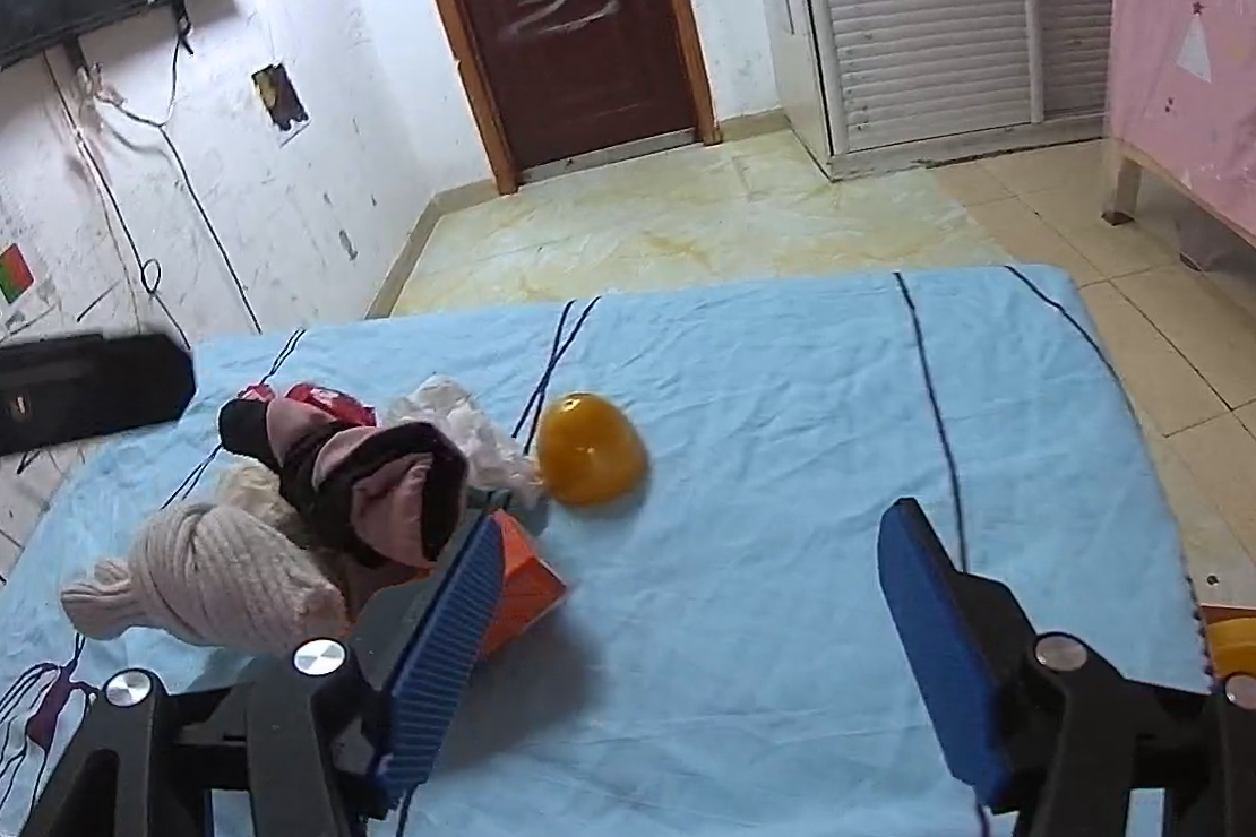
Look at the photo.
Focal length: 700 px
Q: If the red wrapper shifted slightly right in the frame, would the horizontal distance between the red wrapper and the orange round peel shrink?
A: yes
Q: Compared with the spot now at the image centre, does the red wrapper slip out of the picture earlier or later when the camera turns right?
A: earlier
